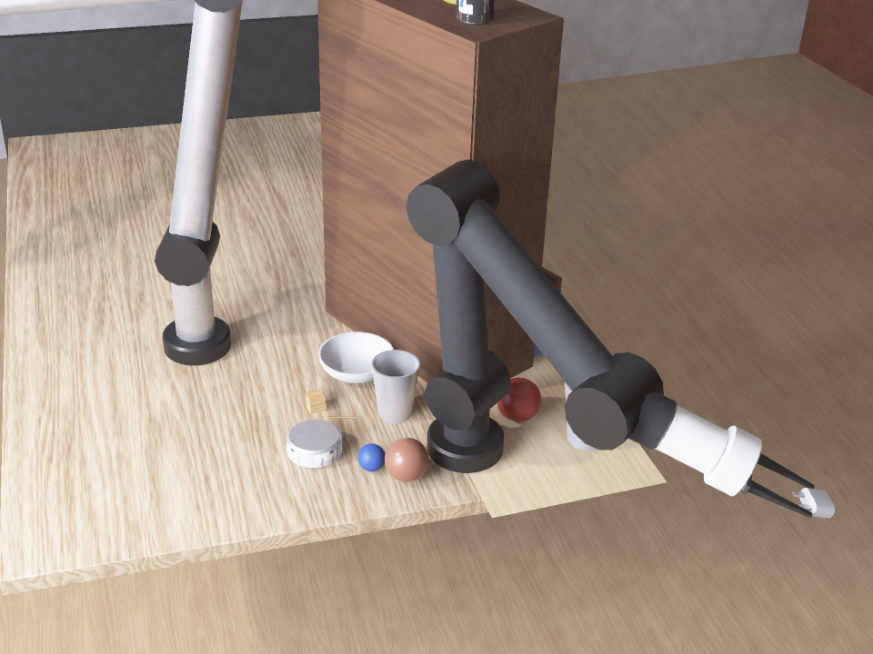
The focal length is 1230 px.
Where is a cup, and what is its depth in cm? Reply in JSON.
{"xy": [395, 384], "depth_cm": 191.2}
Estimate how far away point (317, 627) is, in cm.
254.3
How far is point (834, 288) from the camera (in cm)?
372.9
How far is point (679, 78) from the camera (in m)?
5.094
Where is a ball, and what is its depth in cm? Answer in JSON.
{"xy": [406, 460], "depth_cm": 180.7}
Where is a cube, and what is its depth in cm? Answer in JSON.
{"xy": [316, 401], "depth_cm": 197.2}
